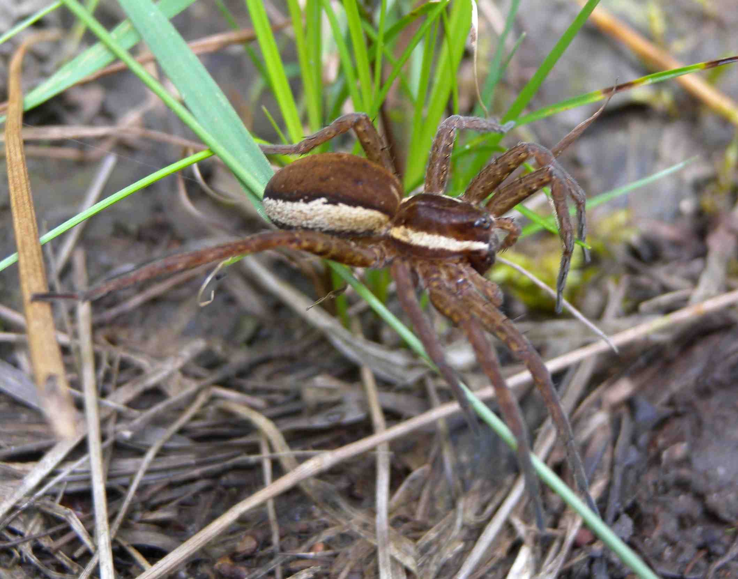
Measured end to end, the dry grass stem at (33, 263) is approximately 30 millimetres.
